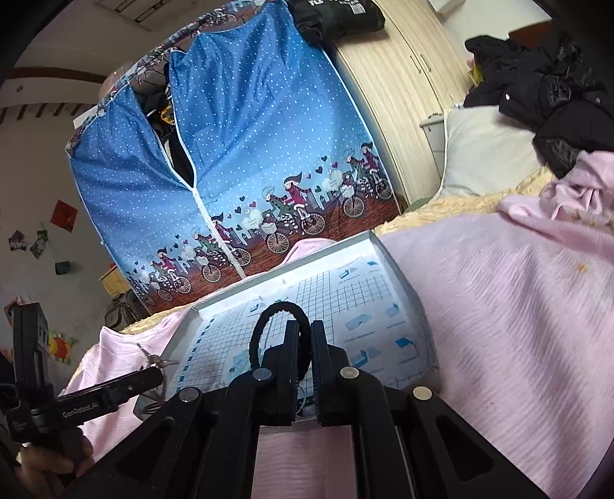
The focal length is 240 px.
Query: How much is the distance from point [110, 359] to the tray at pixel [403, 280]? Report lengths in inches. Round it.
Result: Around 25 inches.
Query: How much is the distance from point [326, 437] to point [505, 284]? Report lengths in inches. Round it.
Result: Around 8 inches.
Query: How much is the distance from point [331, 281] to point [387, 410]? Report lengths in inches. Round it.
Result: Around 10 inches.
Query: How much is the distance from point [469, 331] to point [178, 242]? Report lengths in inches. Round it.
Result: Around 45 inches.
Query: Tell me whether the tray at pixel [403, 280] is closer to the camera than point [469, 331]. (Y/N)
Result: N.
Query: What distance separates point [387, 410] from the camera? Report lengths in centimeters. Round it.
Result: Around 6 centimeters.
